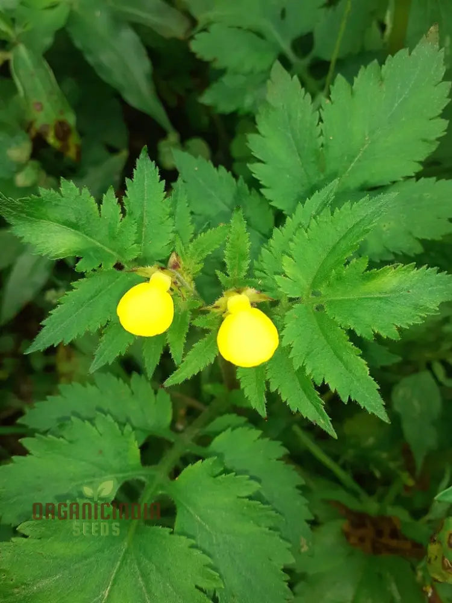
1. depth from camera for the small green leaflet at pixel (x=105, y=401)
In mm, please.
about 224 mm
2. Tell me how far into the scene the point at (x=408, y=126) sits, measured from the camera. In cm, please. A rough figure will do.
about 20 cm
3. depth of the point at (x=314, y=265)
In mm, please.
about 174 mm
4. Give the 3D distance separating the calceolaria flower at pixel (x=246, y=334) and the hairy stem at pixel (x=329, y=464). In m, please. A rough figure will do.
about 0.09 m
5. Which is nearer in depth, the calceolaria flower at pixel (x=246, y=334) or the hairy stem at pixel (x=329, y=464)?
the calceolaria flower
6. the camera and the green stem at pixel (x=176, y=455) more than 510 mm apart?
no
